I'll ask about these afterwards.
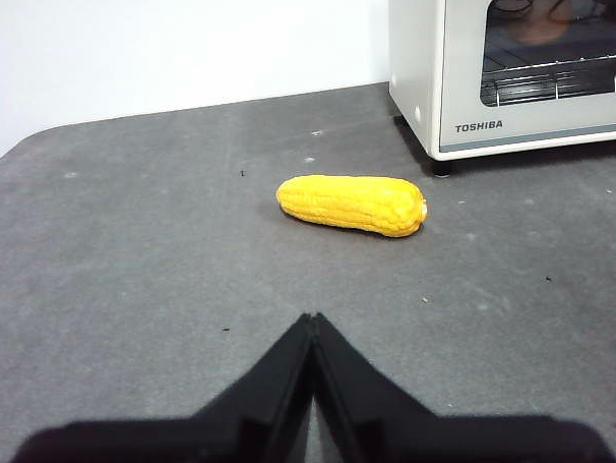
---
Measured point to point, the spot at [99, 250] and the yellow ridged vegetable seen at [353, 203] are 23.0 centimetres apart.
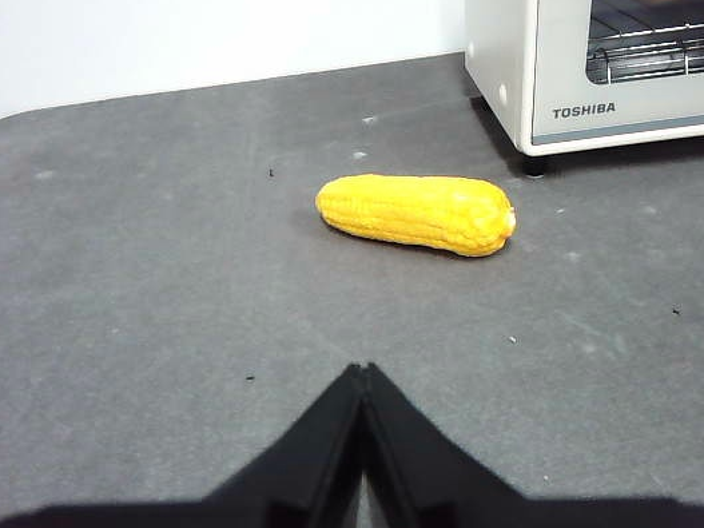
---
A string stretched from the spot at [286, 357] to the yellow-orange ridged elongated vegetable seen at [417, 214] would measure 11.8 centimetres.
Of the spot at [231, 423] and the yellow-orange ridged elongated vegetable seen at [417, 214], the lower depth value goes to the spot at [231, 423].
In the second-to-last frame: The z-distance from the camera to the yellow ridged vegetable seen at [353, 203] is 36.7 centimetres.
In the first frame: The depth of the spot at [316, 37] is 69.9 centimetres.
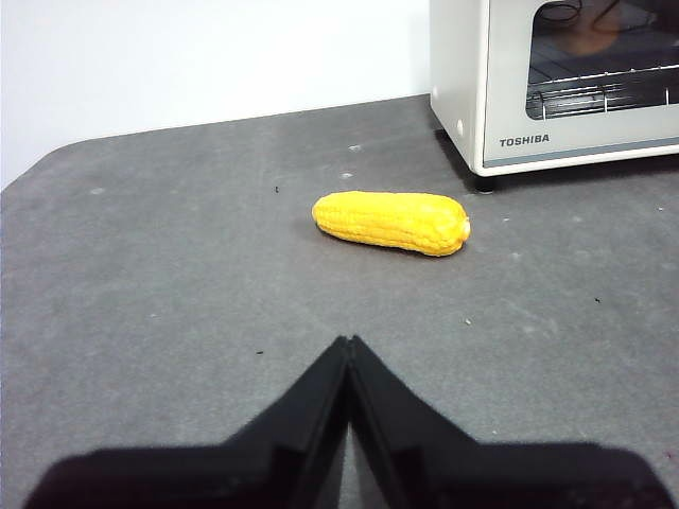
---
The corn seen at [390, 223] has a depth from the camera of 36.7 centimetres.
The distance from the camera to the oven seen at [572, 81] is 37.8 centimetres.
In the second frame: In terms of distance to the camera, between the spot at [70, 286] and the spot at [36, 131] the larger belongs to the spot at [36, 131].
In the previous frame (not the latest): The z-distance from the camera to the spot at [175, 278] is 39.5 centimetres.
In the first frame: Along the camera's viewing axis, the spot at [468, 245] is 35.3 centimetres out.
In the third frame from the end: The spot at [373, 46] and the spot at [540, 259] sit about 49.5 centimetres from each other.
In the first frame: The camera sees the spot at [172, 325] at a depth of 32.0 centimetres.
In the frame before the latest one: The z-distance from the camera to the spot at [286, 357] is 32.0 centimetres.
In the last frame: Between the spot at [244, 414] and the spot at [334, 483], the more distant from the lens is the spot at [244, 414].
